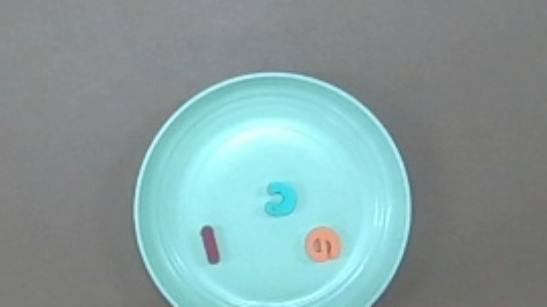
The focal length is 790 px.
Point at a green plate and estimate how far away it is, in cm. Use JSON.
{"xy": [271, 194], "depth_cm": 57.7}
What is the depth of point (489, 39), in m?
0.573
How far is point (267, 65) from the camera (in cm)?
57.5
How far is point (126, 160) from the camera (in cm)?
58.1
